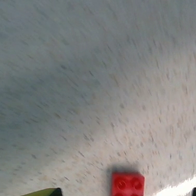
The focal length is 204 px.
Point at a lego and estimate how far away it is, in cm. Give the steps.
Position in the image: (128, 190)
Endpoints: (111, 189), (143, 190)
Size in pixels = √((143 - 111)² + (190 - 189)²) = 32 px
Physical size ≈ 3.2 cm
Depth = focal length × physical size / size in pixels = 204 × 3.2 / 32 = 20.4 cm
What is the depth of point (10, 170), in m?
0.200
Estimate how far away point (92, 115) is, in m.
0.215
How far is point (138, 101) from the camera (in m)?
0.223
